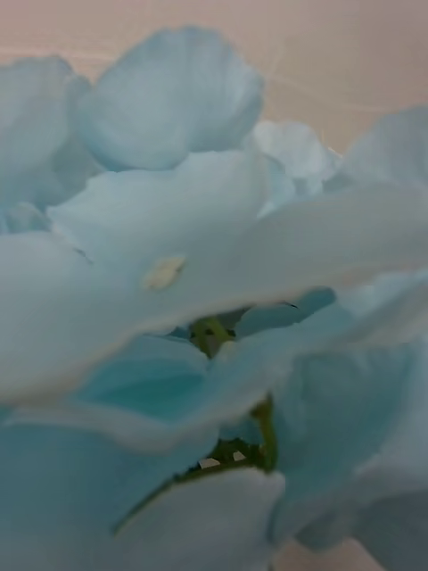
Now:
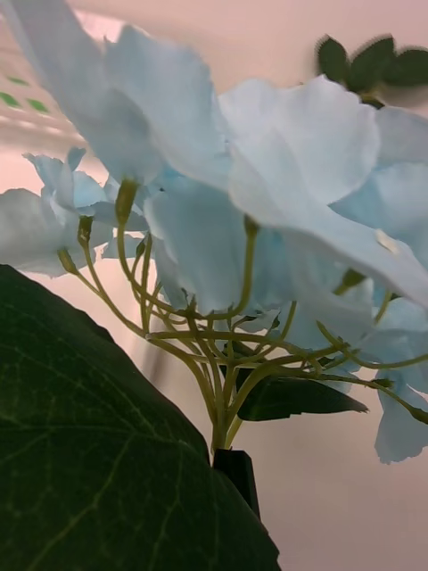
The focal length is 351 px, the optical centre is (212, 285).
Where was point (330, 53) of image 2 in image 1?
out of view
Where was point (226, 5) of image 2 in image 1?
out of view
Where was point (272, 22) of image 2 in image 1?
out of view
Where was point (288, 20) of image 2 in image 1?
out of view
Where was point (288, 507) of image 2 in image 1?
out of view
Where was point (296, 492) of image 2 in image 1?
out of view
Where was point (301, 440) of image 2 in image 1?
out of view
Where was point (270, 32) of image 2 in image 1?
out of view
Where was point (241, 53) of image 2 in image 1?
out of view
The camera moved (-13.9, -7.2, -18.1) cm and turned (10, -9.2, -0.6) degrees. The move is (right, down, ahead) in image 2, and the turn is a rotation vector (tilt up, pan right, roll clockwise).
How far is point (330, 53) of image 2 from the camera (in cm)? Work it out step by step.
In image 1: out of view, so can't triangulate
Estimated depth ≈ 30.4 cm
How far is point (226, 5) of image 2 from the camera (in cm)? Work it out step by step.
In image 1: out of view, so can't triangulate
Estimated depth ≈ 31.5 cm
